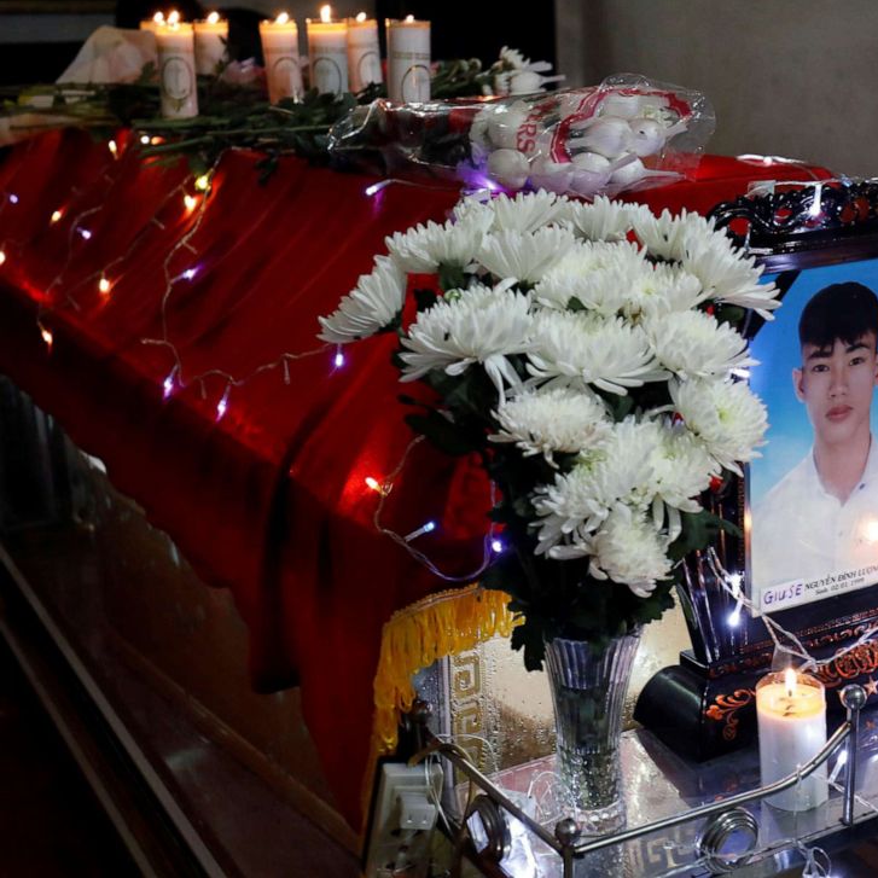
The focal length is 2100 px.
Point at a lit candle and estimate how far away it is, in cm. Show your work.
Location: (791, 736)
Endpoints: (786, 669), (797, 810)
Apparent size = √((797 − 786)² + (810 − 669)²) = 141 px
Actual size ≈ 12.8 cm
Distance from the camera = focal length × actual size ÷ apparent size = 2100 × 12.8 ÷ 141 = 190.6 cm
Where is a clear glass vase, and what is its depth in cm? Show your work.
Location: (591, 724)
Endpoints: (586, 641), (591, 830)
Apparent size = √((591 − 586)² + (830 − 641)²) = 189 px
Actual size ≈ 16.4 cm
Distance from the camera = focal length × actual size ÷ apparent size = 2100 × 16.4 ÷ 189 = 182.2 cm
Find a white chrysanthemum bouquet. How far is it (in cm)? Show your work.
Location: (577, 388)
Endpoints: (519, 196), (650, 620)
Apparent size = √((650 − 519)² + (620 − 196)²) = 444 px
Actual size ≈ 35.3 cm
Distance from the camera = focal length × actual size ÷ apparent size = 2100 × 35.3 ÷ 444 = 167.0 cm
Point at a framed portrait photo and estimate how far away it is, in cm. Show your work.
Location: (850, 406)
Endpoints: (832, 649), (865, 185)
Apparent size = √((865 − 832)² + (649 − 185)²) = 465 px
Actual size ≈ 44.2 cm
Distance from the camera = focal length × actual size ÷ apparent size = 2100 × 44.2 ÷ 465 = 199.6 cm
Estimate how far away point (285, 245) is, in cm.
250.2
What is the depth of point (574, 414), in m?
1.604
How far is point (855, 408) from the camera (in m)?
1.997
